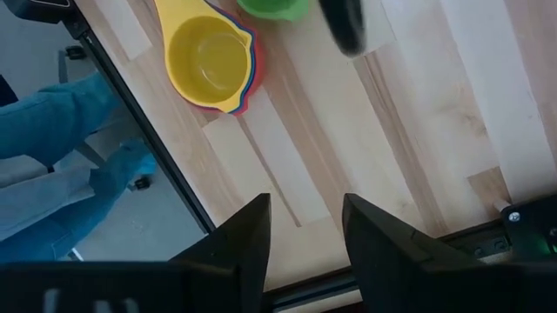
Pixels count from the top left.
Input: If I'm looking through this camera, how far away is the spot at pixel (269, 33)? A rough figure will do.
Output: 27 cm, roughly.
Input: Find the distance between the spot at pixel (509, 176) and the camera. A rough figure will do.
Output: Looks like 27 cm.
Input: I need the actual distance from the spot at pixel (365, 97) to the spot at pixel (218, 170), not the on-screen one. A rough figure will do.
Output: Best guess: 18 cm.
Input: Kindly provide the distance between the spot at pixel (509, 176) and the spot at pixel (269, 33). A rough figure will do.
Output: roughly 27 cm
